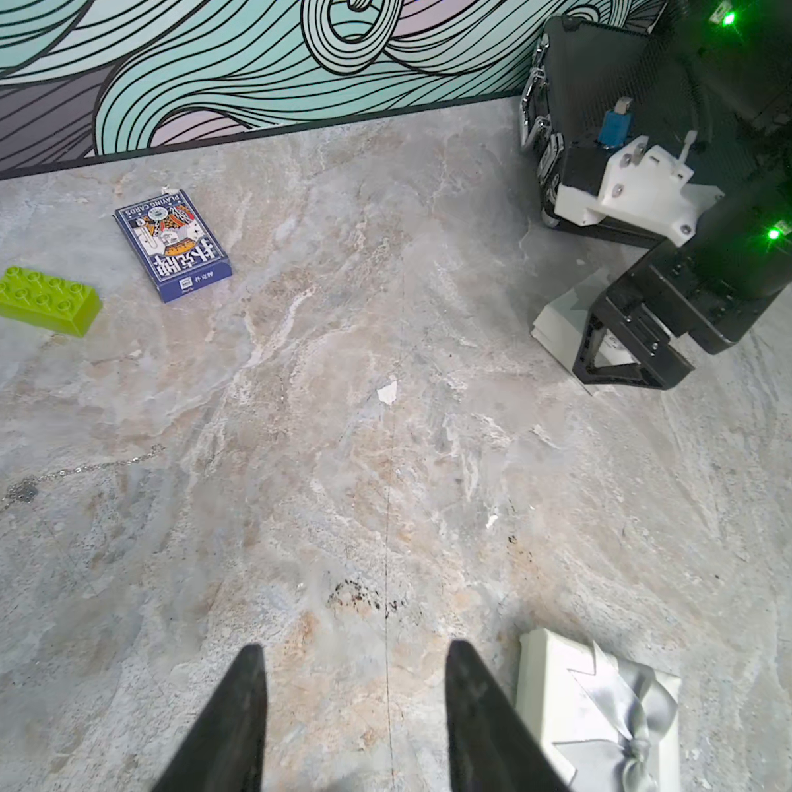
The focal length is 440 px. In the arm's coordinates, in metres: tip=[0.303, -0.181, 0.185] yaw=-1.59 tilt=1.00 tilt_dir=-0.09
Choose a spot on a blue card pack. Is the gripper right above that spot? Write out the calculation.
Blue card pack: at (180, 251)
Where the gripper would land: (320, 672)
Offset right in the image ≈ -0.123 m
Offset up in the image ≈ 0.275 m
Image right, in the arm's axes = (cos(yaw), sin(yaw)) = (cos(-1.59), sin(-1.59)) = (-0.019, -1.000)
Image up, in the arm's axes = (-sin(yaw), cos(yaw)) = (1.000, -0.019)
Move = offset right × image right + offset up × image up = -0.123 × (-0.019, -1.000) + 0.275 × (1.000, -0.019) = (0.277, 0.118) m
Target = tip + move = (0.303, -0.181) + (0.277, 0.118) = (0.580, -0.063) m
Distance to move = √(0.277² + 0.118²) = 0.301 m
Lined up (within 0.02 m)? 0.301 ≥ 0.02, so no
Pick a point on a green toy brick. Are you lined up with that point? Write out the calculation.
Green toy brick: at (35, 298)
Where the gripper would land: (320, 672)
Offset right in the image ≈ -0.213 m
Offset up in the image ≈ 0.218 m
Image right, in the arm's axes = (cos(yaw), sin(yaw)) = (cos(-1.59), sin(-1.59)) = (-0.019, -1.000)
Image up, in the arm's axes = (-sin(yaw), cos(yaw)) = (1.000, -0.019)
Move = offset right × image right + offset up × image up = -0.213 × (-0.019, -1.000) + 0.218 × (1.000, -0.019) = (0.222, 0.209) m
Target = tip + move = (0.303, -0.181) + (0.222, 0.209) = (0.525, 0.028) m
Distance to move = √(0.222² + 0.209²) = 0.305 m
Lined up (within 0.02 m)? 0.305 ≥ 0.02, so no
